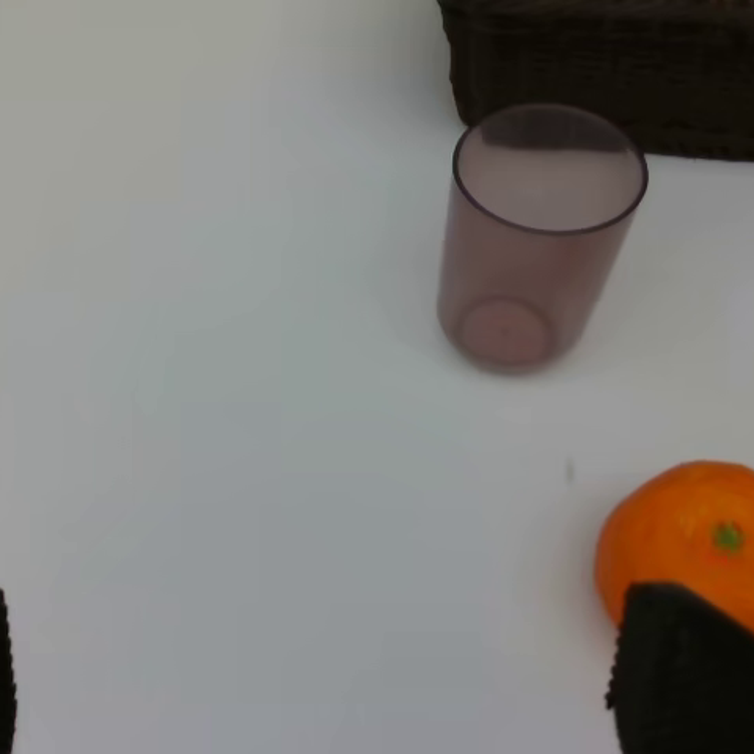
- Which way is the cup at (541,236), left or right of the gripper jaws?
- Going by the photo, right.
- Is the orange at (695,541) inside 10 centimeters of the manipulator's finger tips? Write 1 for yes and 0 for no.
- 0
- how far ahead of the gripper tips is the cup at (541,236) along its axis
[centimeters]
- Approximately 22.7 centimeters.
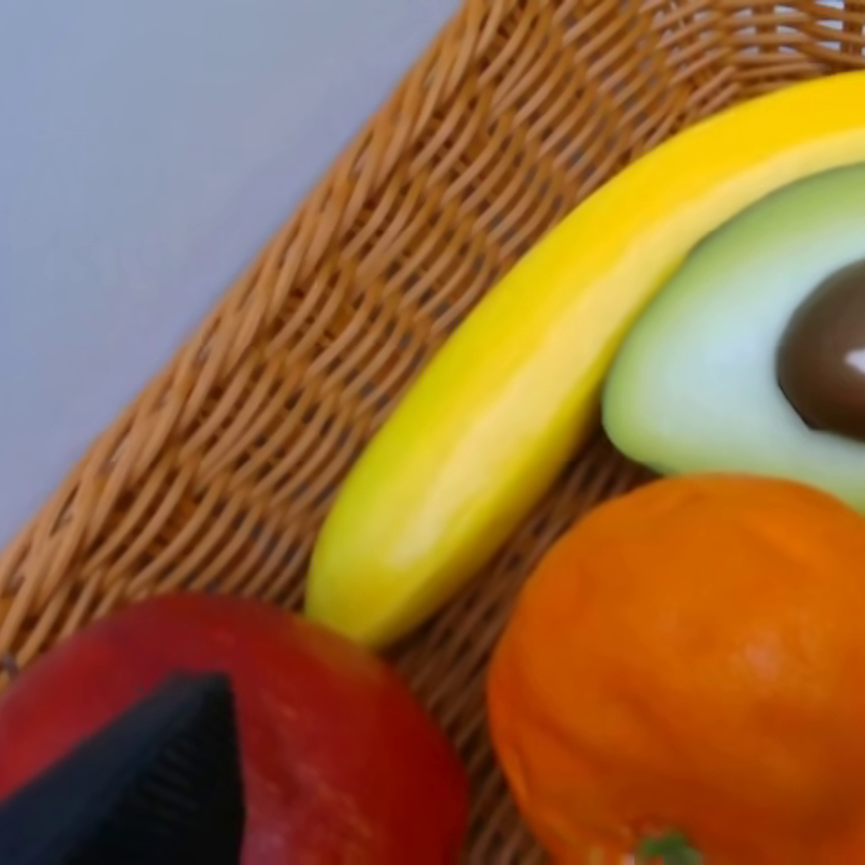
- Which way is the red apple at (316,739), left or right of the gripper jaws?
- Going by the photo, left.
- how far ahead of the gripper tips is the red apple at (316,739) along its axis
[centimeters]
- Approximately 1.9 centimeters.
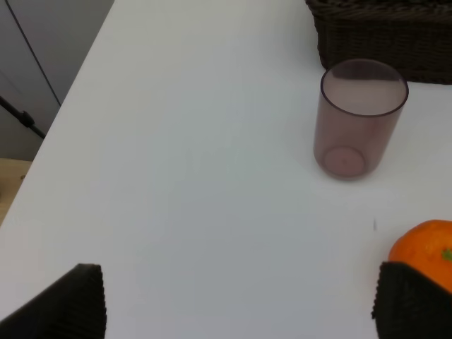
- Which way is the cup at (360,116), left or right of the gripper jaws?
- Going by the photo, right.
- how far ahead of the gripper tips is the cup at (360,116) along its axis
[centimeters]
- Approximately 19.7 centimeters.
